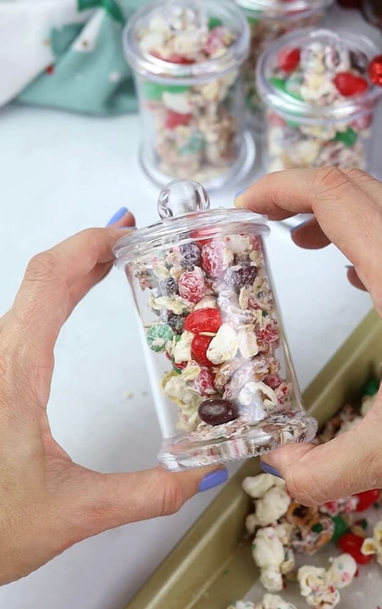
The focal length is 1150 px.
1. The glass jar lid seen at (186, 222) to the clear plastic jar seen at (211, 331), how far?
Around 0.05 m.
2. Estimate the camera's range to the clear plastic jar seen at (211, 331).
Around 0.46 m.
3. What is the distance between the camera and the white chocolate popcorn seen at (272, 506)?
Around 0.54 m.
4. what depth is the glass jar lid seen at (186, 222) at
Around 0.47 m.
